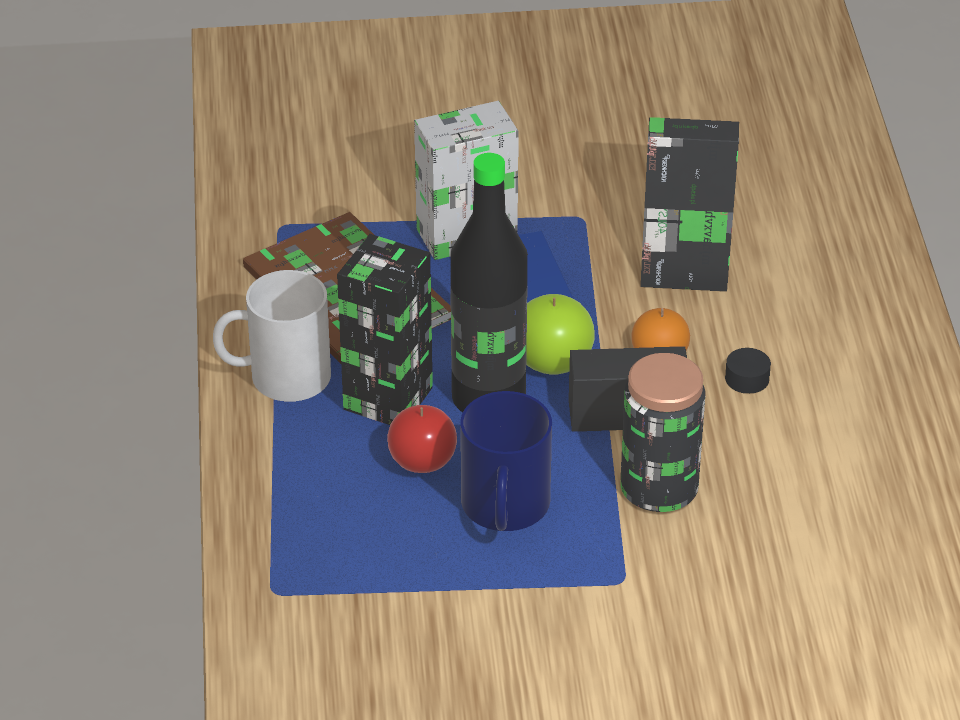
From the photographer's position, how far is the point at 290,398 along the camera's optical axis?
9.090 ft

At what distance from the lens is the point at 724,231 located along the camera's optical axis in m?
2.846

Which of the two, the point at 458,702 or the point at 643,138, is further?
the point at 643,138

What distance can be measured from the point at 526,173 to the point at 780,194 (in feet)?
0.937

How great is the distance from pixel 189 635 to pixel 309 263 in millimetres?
645

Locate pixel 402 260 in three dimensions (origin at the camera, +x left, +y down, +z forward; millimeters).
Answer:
(76, -97, 2656)

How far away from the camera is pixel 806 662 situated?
2.509 m

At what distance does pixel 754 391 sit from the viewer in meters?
2.781

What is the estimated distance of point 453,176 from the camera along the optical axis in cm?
287.3

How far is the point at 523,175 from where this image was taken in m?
3.052

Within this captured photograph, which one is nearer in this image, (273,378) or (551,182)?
(273,378)

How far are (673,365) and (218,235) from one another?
0.624 m

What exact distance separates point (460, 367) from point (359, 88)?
57.1 cm

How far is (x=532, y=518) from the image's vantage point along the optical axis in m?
2.635

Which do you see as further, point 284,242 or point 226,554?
point 284,242

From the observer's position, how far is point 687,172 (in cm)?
279.8

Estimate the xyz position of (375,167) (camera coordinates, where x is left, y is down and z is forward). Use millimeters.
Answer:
(118, -217, 3063)
